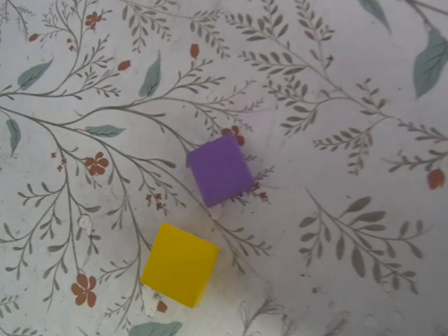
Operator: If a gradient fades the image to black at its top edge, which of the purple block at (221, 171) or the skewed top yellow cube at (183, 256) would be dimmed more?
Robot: the purple block
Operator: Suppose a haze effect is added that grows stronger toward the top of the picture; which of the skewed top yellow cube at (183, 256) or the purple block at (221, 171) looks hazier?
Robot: the purple block
